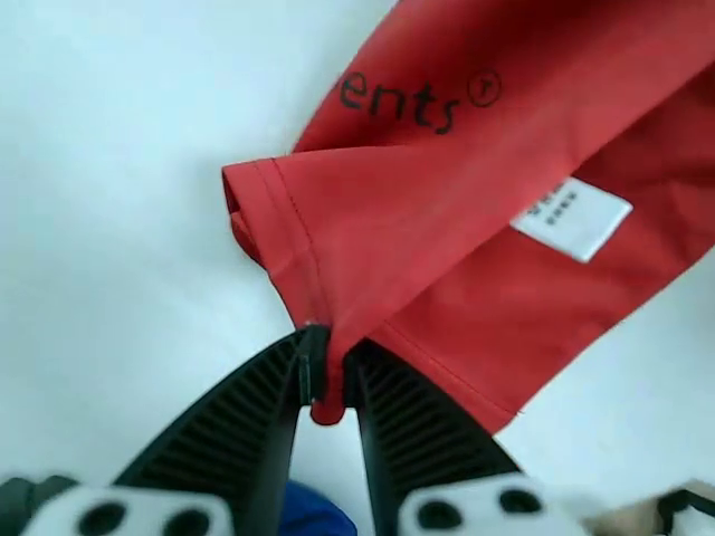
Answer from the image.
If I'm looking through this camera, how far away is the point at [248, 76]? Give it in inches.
8.2 in, roughly.
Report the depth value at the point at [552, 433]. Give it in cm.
It's roughly 24.9 cm from the lens.
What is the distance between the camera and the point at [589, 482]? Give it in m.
Roughly 0.256 m from the viewpoint.
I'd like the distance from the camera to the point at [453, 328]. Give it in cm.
About 21.6 cm from the camera.
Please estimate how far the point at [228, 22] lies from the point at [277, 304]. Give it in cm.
That's roughly 12.2 cm.
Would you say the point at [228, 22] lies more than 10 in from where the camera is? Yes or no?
no
